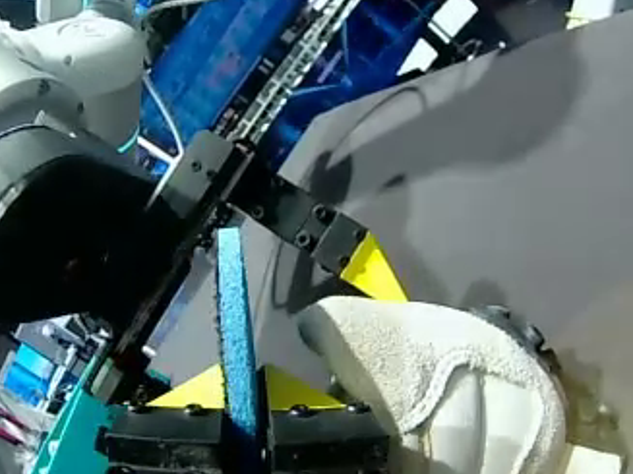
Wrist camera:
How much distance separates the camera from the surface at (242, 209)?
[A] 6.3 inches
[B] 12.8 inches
[A] 6.3 inches

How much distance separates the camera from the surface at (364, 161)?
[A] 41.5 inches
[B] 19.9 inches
[B] 19.9 inches

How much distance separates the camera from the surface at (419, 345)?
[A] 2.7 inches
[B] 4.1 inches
[B] 4.1 inches

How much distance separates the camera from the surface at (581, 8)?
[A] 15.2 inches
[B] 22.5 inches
[B] 22.5 inches

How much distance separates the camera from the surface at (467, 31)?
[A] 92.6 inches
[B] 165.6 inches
[A] 92.6 inches

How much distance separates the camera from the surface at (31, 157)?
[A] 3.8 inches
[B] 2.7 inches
[A] 3.8 inches

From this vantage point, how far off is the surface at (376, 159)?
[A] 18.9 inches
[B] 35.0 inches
[A] 18.9 inches

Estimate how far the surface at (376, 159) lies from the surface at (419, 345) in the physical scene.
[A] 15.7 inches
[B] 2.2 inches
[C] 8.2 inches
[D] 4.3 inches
[A] 15.7 inches

